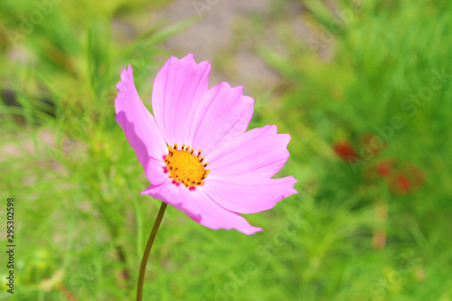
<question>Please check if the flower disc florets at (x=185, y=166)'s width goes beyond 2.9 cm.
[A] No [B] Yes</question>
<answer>A</answer>
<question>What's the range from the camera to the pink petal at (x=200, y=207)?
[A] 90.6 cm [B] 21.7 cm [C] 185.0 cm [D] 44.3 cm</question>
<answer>B</answer>
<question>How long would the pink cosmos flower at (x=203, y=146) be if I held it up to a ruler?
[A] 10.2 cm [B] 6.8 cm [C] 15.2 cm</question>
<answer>B</answer>
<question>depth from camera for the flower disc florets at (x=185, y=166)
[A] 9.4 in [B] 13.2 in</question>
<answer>A</answer>
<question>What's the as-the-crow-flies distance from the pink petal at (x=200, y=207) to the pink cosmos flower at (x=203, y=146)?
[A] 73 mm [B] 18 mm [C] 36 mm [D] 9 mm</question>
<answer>C</answer>
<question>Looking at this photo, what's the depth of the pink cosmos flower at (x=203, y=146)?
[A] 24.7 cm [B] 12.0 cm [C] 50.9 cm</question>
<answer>A</answer>
